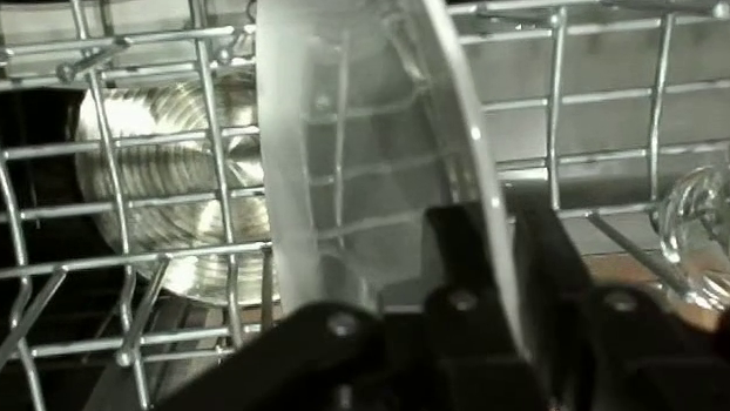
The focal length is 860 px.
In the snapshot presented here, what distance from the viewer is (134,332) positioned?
1.086 ft

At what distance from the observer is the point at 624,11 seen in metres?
0.330

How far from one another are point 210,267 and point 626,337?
10.07 inches

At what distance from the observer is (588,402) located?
5.16 inches

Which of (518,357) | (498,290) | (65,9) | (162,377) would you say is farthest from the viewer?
(162,377)

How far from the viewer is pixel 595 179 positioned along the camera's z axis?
1.176 ft

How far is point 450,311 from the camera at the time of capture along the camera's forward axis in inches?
4.95

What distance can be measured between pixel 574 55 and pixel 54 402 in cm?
25.5

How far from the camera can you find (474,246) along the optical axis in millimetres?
150

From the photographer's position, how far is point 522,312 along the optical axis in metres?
0.157

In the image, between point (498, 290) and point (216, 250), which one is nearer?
point (498, 290)

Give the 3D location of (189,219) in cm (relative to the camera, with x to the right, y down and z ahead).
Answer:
(-7.2, 0.5, 35.1)

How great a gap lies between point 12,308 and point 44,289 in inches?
0.60

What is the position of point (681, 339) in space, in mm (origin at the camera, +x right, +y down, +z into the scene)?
(43, 18, 119)

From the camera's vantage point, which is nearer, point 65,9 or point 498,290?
point 498,290

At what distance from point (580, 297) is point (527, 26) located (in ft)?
0.665

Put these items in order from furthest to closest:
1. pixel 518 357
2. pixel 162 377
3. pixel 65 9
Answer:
pixel 162 377
pixel 65 9
pixel 518 357

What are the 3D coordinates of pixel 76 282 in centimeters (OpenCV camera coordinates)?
(-12.1, 3.2, 35.9)

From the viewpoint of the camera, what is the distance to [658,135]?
0.353m

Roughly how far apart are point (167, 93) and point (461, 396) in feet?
0.858

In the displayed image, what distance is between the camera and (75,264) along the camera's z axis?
1.096 feet

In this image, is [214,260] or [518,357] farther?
[214,260]

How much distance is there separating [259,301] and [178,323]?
4.1 cm
